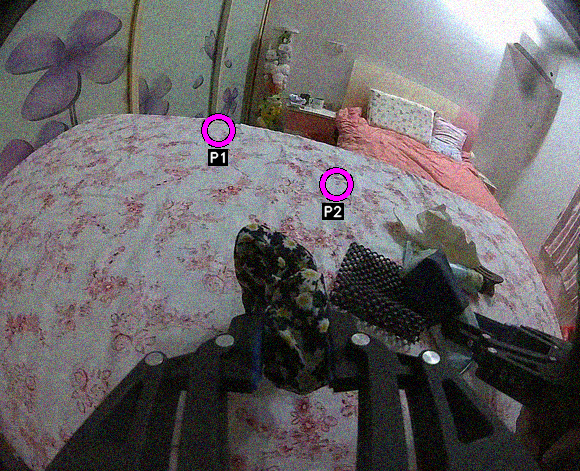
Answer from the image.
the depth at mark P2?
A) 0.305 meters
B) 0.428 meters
A
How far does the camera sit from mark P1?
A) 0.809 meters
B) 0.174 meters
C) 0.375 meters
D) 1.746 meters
C
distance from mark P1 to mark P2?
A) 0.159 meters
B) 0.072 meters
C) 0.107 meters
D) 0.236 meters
D
